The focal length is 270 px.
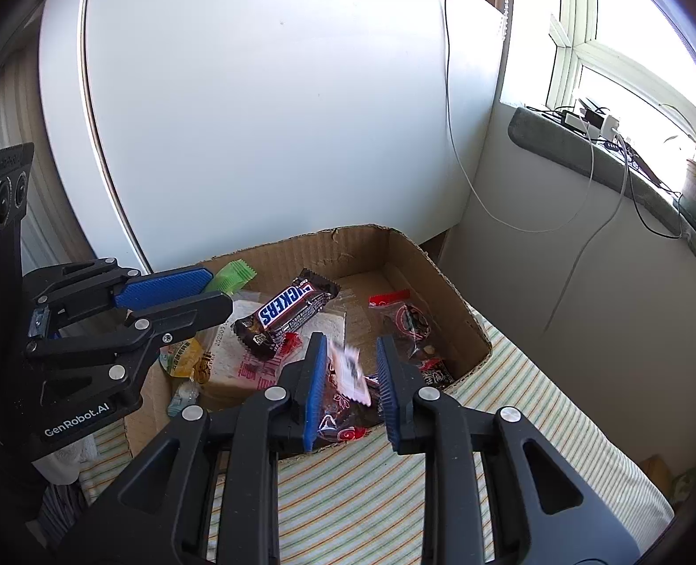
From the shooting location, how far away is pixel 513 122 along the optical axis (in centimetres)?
38.6

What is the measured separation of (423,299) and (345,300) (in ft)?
0.248

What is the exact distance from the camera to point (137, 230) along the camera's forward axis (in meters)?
0.189

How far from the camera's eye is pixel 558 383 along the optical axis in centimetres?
49.3

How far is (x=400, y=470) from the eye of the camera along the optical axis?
0.164 m

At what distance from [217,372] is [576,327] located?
25.26 inches

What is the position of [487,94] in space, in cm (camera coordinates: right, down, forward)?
(26.6, -35.3, 37.3)

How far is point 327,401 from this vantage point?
14.0 cm

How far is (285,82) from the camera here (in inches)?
7.63

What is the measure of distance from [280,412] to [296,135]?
25.1 centimetres

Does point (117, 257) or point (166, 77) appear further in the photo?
point (117, 257)

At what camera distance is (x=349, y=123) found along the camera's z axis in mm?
267

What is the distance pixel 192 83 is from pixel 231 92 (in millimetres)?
37

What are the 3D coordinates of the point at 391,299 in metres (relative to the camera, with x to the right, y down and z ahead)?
(0.039, 0.015, 0.246)

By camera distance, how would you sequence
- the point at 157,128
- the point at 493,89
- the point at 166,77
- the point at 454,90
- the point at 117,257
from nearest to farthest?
1. the point at 166,77
2. the point at 157,128
3. the point at 117,257
4. the point at 454,90
5. the point at 493,89

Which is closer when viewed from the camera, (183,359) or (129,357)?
(129,357)

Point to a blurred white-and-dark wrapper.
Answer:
[351, 369]

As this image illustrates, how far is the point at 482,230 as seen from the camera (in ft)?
1.868

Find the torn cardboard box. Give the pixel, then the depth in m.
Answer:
(435,277), 0.223 m
